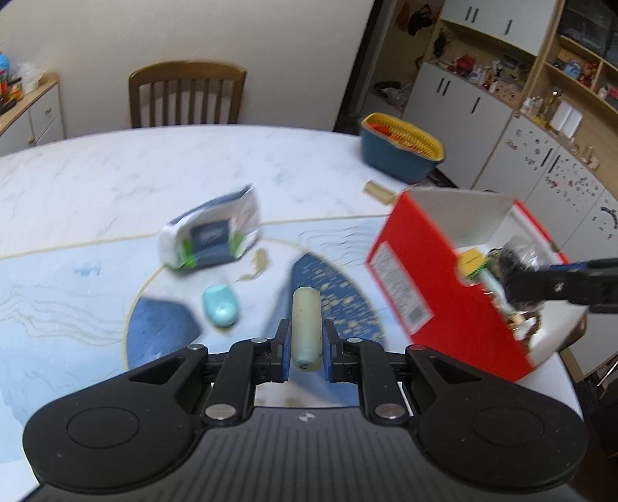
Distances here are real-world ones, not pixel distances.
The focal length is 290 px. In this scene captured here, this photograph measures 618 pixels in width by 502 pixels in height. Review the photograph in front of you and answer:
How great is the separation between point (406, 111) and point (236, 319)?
2732 millimetres

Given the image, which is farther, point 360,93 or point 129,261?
point 360,93

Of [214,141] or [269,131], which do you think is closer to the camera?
[214,141]

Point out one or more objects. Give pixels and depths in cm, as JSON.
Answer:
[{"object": "pale green cylinder", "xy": [306, 328], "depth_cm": 15.0}, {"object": "tissue pack", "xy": [213, 232], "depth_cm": 27.9}, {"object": "bag", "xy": [523, 253], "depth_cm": 14.9}, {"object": "box", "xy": [417, 286], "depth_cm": 27.1}]

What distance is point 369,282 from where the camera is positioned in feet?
1.087

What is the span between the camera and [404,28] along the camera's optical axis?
2192 millimetres

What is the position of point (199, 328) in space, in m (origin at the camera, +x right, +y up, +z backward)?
(-0.096, -0.064, -0.243)

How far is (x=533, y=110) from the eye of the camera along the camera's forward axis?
1.344m

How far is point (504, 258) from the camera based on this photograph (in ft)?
0.516

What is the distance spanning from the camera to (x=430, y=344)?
25.9 centimetres

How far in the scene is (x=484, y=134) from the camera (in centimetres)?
169.5

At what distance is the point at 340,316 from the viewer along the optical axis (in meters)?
0.290

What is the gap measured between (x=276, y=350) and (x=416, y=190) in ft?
0.794

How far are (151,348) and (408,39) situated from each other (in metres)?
3.381

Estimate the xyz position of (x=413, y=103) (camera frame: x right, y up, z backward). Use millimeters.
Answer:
(981, 1398, -2232)

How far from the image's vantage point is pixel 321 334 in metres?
0.150

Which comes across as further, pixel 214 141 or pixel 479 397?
pixel 214 141

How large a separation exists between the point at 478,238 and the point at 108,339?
532mm
